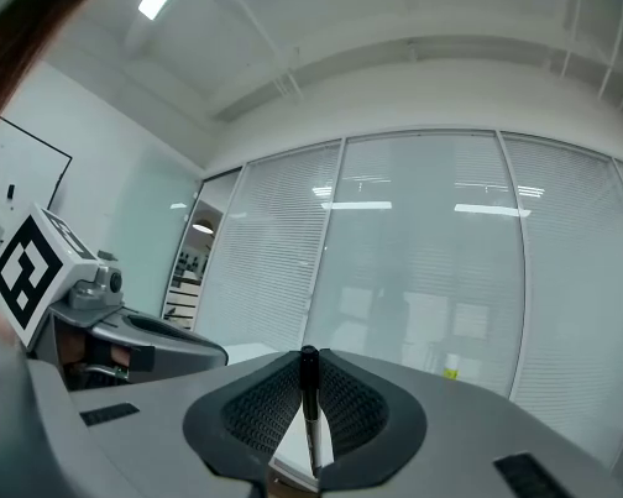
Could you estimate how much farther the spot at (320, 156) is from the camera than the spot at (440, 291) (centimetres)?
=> by 66 centimeters
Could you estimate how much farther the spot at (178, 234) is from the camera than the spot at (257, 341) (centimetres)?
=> by 102 centimeters
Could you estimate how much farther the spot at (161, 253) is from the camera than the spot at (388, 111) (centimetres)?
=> by 73 centimeters
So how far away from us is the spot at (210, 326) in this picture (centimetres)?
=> About 137 centimeters.
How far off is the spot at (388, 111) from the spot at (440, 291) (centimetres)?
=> Approximately 138 centimeters.
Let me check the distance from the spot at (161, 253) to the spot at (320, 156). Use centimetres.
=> Estimated: 215 centimeters.
